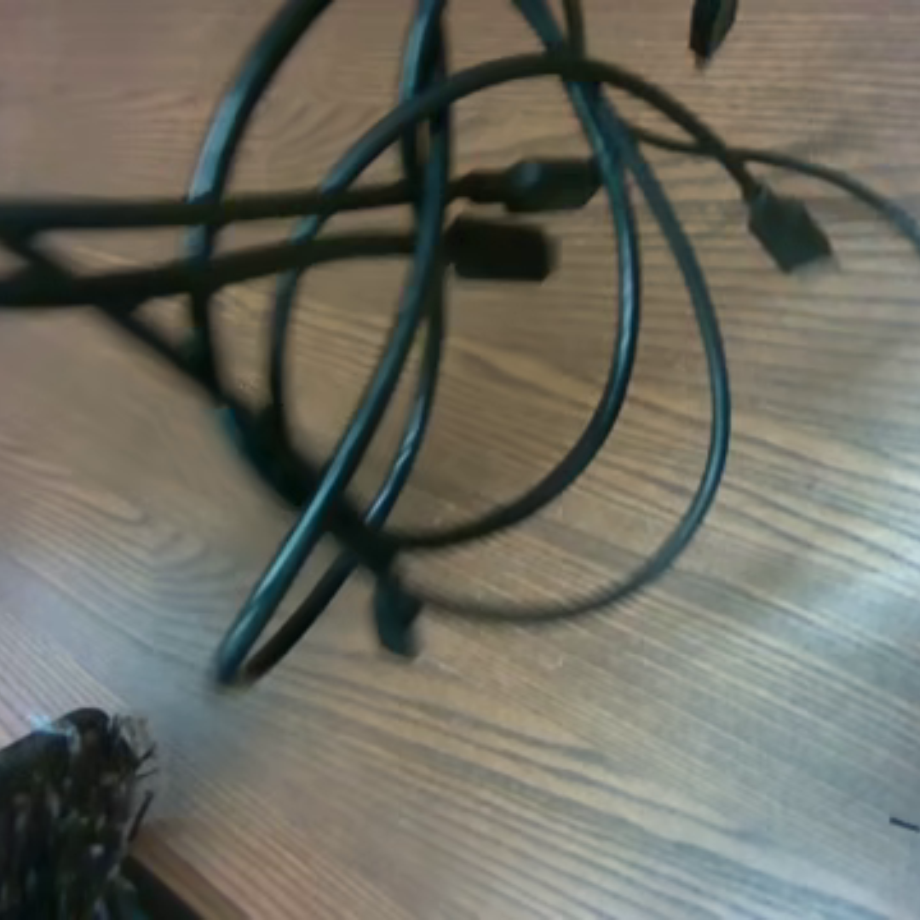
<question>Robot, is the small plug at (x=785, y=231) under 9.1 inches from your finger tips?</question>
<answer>No.</answer>
